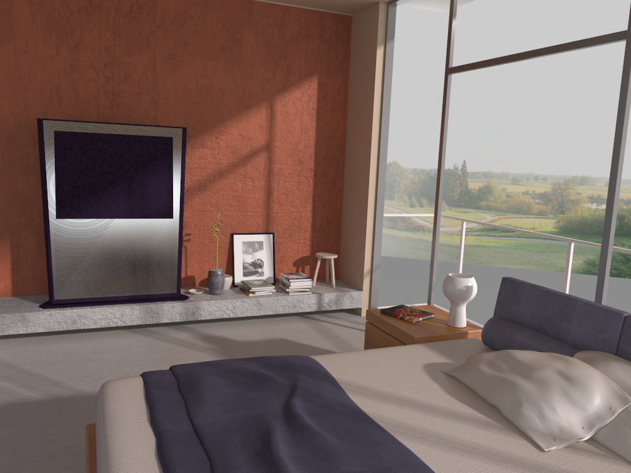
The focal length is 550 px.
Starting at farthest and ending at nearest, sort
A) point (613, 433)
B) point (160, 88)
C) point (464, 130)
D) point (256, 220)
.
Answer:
point (464, 130) → point (256, 220) → point (160, 88) → point (613, 433)

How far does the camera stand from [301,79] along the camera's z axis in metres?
5.71

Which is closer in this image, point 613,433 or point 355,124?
point 613,433

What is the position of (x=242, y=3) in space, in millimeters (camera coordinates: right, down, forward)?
(-716, -2286, 5356)

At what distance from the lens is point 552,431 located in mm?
2176

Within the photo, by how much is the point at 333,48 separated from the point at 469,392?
4253 millimetres

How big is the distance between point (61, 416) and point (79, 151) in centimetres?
226

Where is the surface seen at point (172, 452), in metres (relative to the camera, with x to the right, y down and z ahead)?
(-0.50, 0.76, 1.93)

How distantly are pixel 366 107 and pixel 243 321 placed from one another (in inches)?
98.0

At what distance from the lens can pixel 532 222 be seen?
21.0 meters

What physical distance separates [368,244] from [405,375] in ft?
9.75

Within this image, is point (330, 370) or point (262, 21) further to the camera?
point (262, 21)

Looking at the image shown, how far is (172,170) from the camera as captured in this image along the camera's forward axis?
4.92 metres

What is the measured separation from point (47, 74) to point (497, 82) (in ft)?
62.3

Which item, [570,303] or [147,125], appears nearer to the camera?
[570,303]

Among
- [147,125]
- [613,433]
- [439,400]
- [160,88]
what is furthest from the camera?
[160,88]

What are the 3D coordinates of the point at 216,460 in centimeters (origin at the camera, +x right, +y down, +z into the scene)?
(-34, 77, 187)

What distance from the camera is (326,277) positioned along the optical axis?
237 inches

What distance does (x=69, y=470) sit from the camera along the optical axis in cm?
279

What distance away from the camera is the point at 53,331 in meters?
4.86

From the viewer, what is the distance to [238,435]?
204cm

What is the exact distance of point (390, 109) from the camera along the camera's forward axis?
72.2ft

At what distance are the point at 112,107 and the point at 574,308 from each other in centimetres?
419
